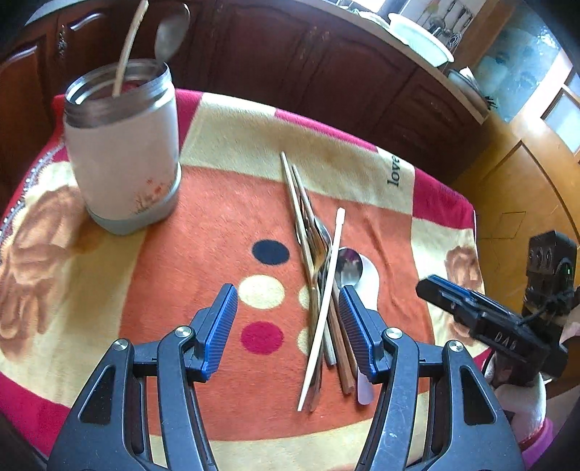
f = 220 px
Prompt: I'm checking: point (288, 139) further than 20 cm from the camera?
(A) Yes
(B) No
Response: A

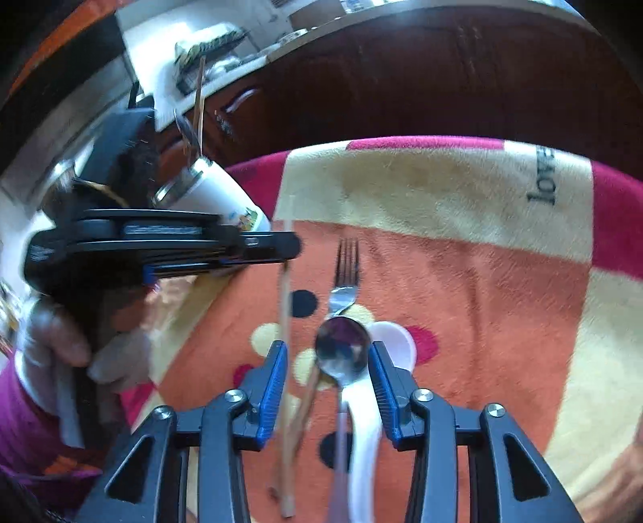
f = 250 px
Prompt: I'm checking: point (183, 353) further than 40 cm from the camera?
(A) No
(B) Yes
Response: A

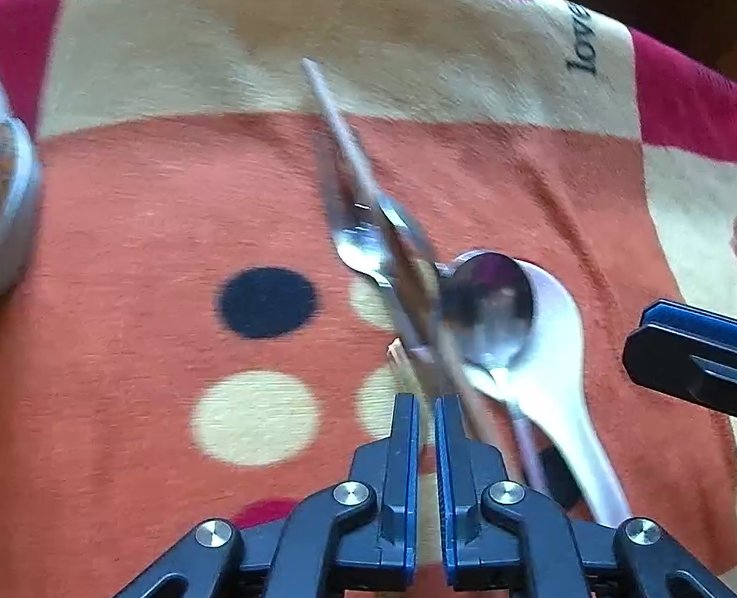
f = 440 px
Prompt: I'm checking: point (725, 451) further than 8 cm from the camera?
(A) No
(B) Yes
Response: B

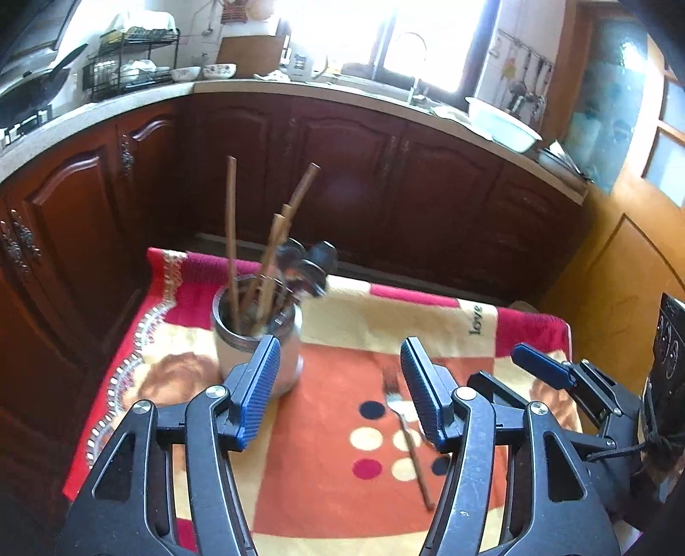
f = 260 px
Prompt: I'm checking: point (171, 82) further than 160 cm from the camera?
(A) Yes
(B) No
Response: B

